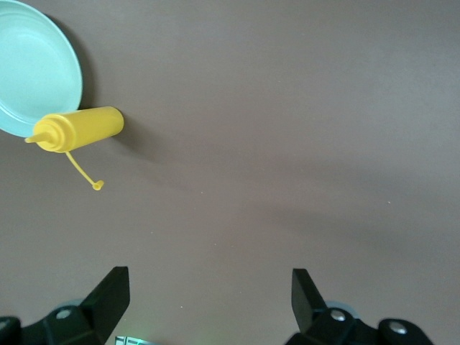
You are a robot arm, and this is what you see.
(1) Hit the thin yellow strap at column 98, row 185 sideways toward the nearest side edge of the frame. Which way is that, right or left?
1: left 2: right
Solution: 1: left
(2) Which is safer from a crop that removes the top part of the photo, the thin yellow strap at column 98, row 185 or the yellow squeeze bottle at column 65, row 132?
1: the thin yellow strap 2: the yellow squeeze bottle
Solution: 1: the thin yellow strap
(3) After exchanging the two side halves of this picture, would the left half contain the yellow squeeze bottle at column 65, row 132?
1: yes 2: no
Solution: 2: no
